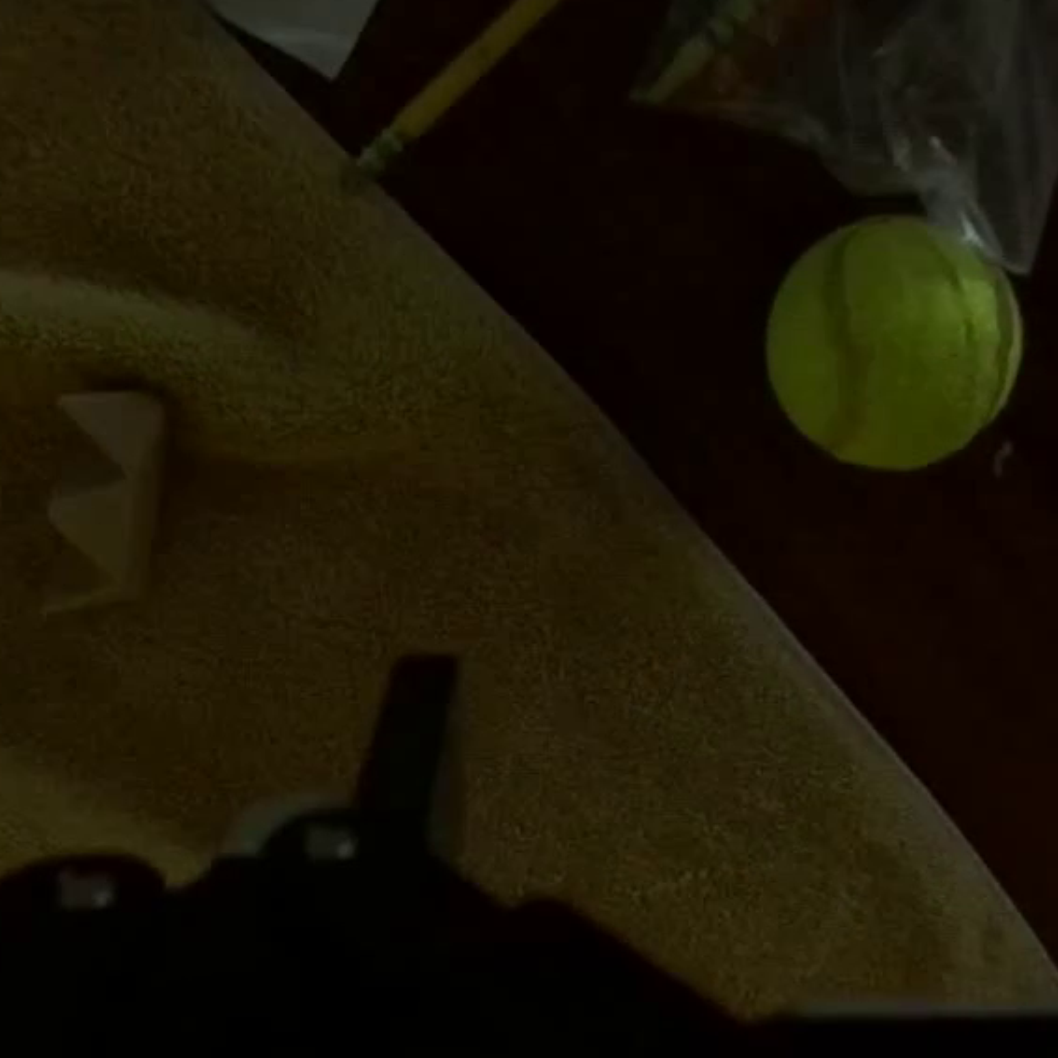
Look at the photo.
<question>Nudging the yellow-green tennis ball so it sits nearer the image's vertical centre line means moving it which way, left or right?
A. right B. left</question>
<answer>B.</answer>
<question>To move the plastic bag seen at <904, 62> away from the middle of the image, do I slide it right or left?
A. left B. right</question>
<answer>B.</answer>
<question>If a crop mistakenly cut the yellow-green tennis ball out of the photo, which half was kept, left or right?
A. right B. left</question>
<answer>B.</answer>
